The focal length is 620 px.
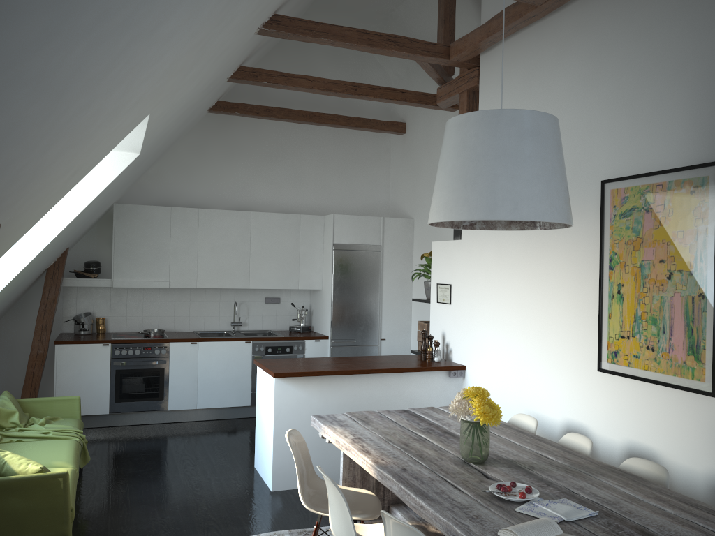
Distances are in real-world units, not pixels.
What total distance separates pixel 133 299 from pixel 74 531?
142 inches

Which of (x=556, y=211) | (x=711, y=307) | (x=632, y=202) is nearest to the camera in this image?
(x=556, y=211)

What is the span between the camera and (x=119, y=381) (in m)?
6.47

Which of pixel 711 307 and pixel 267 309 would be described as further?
pixel 267 309

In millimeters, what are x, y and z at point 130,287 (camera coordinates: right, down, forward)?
(-2469, 209, 6747)

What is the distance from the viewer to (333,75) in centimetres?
809

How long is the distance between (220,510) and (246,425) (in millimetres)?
2354

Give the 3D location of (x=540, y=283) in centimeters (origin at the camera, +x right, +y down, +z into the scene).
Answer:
(130, 11, 440)

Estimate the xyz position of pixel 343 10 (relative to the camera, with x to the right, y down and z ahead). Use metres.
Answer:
(-0.17, -3.04, 7.31)

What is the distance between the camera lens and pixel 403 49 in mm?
5032

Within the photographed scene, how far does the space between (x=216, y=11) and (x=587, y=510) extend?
260cm

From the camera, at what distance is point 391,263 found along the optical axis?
7597 mm

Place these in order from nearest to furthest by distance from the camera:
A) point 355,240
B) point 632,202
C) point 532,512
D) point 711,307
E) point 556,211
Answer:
point 532,512, point 556,211, point 711,307, point 632,202, point 355,240

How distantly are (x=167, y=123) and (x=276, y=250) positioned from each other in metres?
2.77

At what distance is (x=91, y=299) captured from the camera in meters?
7.05

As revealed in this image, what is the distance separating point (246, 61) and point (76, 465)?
4024mm

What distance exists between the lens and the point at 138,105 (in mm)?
3015

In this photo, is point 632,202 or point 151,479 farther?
point 151,479

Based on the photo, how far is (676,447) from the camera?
10.9 ft

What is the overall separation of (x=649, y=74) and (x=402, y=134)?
15.4ft

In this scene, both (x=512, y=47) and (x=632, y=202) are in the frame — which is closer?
(x=632, y=202)

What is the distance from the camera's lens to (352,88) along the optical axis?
6.30m

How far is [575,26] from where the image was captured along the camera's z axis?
4.14 meters
